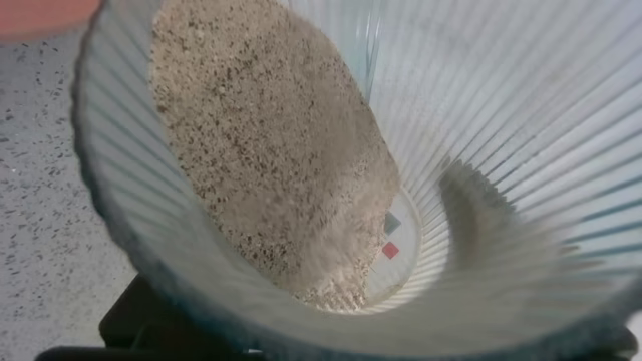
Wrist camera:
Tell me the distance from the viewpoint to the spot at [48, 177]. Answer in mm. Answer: 179 mm.
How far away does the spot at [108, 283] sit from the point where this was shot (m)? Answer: It's 0.289 m away.
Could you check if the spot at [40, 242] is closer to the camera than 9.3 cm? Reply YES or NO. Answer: NO
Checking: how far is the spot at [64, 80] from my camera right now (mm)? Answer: Approximately 160 mm.
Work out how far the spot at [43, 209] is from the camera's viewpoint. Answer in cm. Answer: Roughly 18.6 cm from the viewpoint.
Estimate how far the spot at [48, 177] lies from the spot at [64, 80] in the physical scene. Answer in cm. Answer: Best guess: 5.7 cm.
